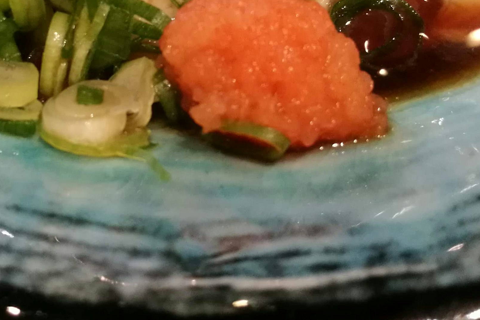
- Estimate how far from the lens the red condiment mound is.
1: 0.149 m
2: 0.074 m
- 1
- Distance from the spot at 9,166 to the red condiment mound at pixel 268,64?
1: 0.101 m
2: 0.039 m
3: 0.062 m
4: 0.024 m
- 2
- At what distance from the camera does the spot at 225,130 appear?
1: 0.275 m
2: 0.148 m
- 2
